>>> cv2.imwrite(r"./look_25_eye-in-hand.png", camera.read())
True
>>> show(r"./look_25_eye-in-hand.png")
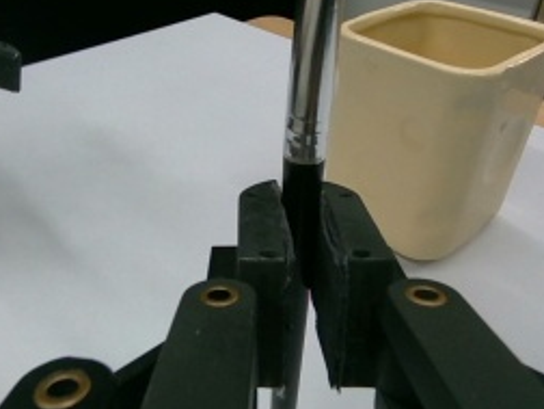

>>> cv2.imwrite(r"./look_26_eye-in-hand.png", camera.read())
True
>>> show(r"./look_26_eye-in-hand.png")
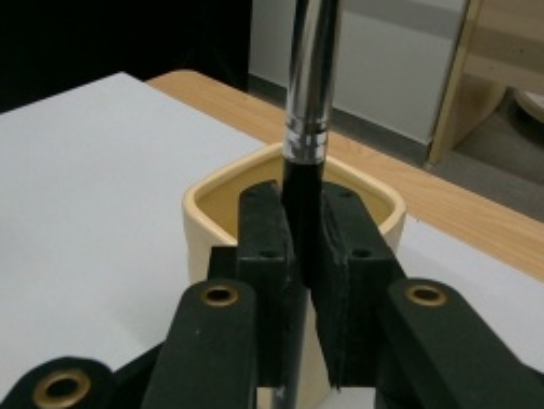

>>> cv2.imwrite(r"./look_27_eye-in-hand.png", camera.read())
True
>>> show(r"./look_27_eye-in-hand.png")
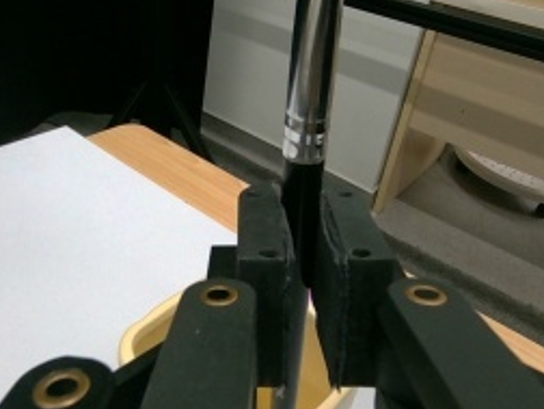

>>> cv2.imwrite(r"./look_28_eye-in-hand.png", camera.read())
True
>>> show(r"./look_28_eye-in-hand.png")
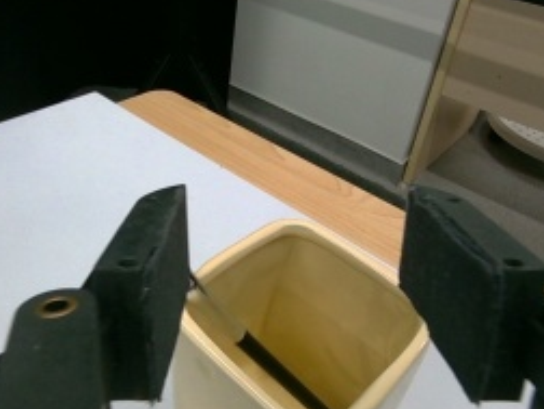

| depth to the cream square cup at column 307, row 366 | 249 mm |
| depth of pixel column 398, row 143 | 1470 mm |
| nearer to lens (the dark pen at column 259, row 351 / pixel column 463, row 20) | The dark pen at column 259, row 351 |
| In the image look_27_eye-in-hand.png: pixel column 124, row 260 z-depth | 375 mm |
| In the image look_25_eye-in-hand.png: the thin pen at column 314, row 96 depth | 85 mm |
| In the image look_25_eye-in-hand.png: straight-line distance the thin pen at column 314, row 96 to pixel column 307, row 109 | 3 mm |
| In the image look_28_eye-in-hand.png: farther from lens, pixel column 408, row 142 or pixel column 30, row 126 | Pixel column 408, row 142 |
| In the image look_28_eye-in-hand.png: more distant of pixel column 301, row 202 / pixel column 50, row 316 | Pixel column 301, row 202 |
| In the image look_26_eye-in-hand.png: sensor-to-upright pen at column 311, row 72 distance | 83 mm |
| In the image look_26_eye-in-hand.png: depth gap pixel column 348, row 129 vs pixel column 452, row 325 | 1572 mm |
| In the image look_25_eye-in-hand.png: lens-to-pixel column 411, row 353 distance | 64 mm |
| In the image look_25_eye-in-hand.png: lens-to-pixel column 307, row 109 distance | 86 mm |
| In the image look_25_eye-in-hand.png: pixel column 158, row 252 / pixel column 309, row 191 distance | 182 mm |
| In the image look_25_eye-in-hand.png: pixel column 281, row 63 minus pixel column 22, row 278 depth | 222 mm |
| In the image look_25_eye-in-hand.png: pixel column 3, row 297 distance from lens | 233 mm |
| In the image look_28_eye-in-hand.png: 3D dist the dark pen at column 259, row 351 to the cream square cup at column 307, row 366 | 64 mm |
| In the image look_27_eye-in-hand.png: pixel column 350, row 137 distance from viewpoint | 1486 mm |
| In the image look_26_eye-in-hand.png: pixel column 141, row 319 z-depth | 289 mm |
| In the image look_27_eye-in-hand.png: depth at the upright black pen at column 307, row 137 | 89 mm |
